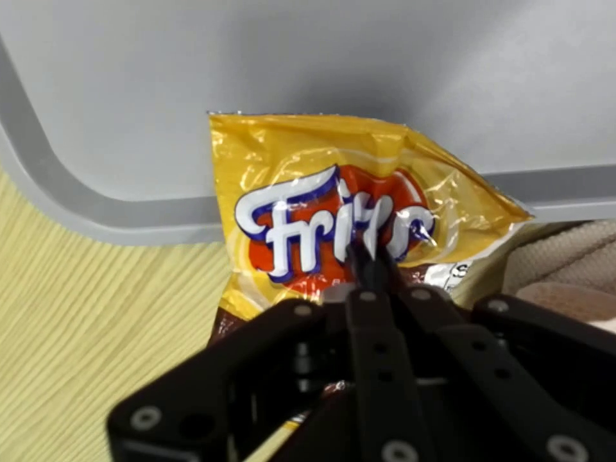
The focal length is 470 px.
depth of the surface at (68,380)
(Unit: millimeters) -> 356 mm
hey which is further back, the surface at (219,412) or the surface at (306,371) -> the surface at (306,371)
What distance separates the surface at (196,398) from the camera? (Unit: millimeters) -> 88 mm
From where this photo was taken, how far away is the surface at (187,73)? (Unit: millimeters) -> 209 mm
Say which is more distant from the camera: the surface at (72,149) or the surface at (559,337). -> the surface at (72,149)
